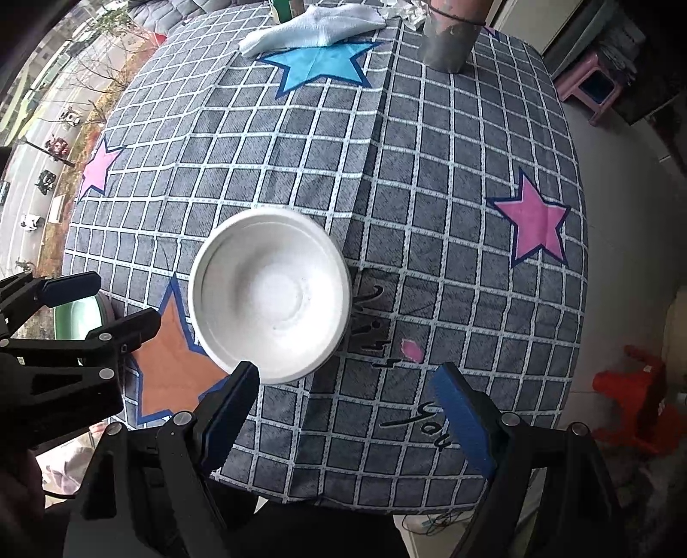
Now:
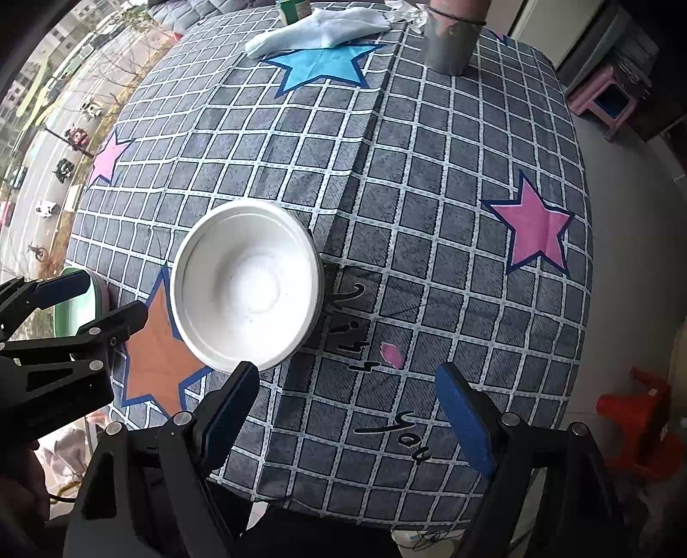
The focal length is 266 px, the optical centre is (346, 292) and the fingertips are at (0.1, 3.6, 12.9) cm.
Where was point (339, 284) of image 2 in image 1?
[359, 286]
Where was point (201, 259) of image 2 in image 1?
[219, 269]
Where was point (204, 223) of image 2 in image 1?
[221, 233]
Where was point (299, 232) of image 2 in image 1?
[324, 238]
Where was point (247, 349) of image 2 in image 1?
[273, 357]
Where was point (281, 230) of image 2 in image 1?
[302, 237]
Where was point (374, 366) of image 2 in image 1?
[396, 362]
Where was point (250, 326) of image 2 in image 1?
[274, 334]
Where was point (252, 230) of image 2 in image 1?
[272, 238]
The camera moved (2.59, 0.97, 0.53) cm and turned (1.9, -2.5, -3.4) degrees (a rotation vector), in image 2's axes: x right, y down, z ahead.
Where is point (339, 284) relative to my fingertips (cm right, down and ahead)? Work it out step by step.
Same point in image 1: (359, 286)
Lens distortion: small
With the camera's turn undone = (359, 286) rotated by (-1.9, 2.5, 3.4) degrees = (371, 296)
Disparity in x = 371 - 339 = 32 px
Pixels from centre = 371 - 346 = 25 px
Depth = (focal length * move right - pixels from centre * move ahead) / disparity = (266 * 2.59 - 25 * 0.53) / 32 = (688.94 - 13.25) / 32 = 675.69 / 32 = 21.1 cm
Right of the camera = (x - centre x) * depth / focal length = (339 - 346) * 21.1 / 266 = -0.6 cm
Down from the camera = (y - centre y) * depth / focal length = (284 - 292) * 21.1 / 266 = -0.6 cm
From the fingertips = (right, down, depth) - fingertips = (-0.6, -0.6, 21.1) - (0.1, 3.6, 12.9) = (-0.7, -4.2, 8.2) cm
If I closed now, would that point be between the fingertips? no
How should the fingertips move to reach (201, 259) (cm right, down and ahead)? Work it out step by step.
Same point in image 1: (219, 269)
Lens distortion: too large to triangulate
Depth ~ 18.7 cm
Right of the camera ~ -11.5 cm
Down from the camera ~ -2.5 cm
From the fingertips = (right, down, depth) - fingertips = (-11.5, -2.5, 18.7) - (0.1, 3.6, 12.9) = (-11.6, -6.1, 5.8) cm
If I closed now, would that point be between the fingertips? no
